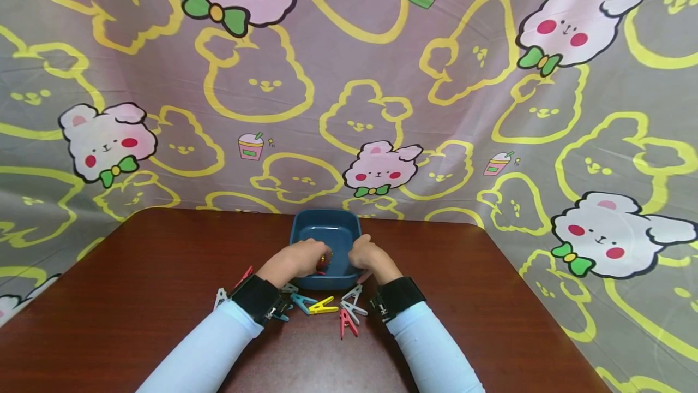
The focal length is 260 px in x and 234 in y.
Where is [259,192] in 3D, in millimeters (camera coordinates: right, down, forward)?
(-242, -11, 690)

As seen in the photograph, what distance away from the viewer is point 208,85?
0.490 m

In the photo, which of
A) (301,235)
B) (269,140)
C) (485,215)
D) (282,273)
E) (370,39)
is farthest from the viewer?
(485,215)

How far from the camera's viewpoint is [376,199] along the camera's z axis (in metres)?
0.736

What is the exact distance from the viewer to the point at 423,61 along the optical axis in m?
0.489

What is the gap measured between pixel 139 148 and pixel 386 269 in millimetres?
636

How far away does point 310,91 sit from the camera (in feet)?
1.677

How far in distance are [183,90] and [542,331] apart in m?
0.882

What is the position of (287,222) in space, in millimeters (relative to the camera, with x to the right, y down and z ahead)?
(-178, 82, 738)

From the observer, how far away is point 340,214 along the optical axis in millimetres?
678

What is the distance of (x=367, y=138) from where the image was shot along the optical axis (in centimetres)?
59.2

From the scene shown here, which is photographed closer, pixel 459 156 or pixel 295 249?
pixel 295 249

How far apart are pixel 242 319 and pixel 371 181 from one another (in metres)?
0.447

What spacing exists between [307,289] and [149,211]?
1.720 ft

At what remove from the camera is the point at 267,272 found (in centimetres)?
40.7

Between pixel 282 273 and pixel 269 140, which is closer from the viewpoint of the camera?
pixel 282 273

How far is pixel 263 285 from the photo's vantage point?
39.0 centimetres

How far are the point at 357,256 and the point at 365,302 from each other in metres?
0.112

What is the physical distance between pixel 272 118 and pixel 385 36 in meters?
0.277

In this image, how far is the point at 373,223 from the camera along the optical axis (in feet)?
2.564

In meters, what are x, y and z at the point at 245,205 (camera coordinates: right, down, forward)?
(-0.297, 0.027, 0.735)

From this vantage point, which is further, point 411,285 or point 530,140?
point 530,140

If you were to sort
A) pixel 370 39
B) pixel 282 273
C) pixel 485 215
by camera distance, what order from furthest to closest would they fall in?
pixel 485 215
pixel 370 39
pixel 282 273
